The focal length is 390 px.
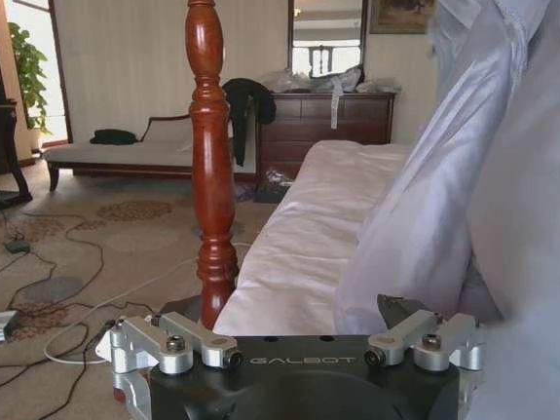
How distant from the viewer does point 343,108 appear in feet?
10.678

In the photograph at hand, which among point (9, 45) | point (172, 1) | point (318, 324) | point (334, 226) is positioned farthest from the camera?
point (9, 45)

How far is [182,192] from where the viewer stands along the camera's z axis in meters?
3.527

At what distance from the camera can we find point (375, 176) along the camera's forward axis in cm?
111.9

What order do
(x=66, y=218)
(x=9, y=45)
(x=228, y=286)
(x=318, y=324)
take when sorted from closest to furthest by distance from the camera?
(x=318, y=324), (x=228, y=286), (x=66, y=218), (x=9, y=45)

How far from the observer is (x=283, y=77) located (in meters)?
3.314

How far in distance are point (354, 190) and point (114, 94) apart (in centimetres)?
381.7

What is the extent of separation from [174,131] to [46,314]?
8.683 ft

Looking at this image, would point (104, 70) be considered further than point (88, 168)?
Yes

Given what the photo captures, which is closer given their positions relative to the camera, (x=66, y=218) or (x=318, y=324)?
(x=318, y=324)

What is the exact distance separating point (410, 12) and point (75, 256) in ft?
10.892

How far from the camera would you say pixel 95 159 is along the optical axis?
11.259 feet

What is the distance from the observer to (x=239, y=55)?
3.714 meters

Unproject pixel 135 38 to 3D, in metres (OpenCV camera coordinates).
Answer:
(-1.449, -1.724, 3.820)

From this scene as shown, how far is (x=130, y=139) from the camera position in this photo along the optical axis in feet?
12.930

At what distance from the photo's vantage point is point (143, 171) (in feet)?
11.194

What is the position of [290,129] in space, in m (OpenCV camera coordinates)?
(0.093, -0.706, 3.370)

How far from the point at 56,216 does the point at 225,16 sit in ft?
7.786

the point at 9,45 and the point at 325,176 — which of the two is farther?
the point at 9,45

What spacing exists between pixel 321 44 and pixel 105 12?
2192mm

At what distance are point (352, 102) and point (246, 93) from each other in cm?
88.4

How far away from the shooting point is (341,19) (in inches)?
136.79

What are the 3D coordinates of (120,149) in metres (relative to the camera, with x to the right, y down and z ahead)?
(-1.466, -0.555, 3.485)
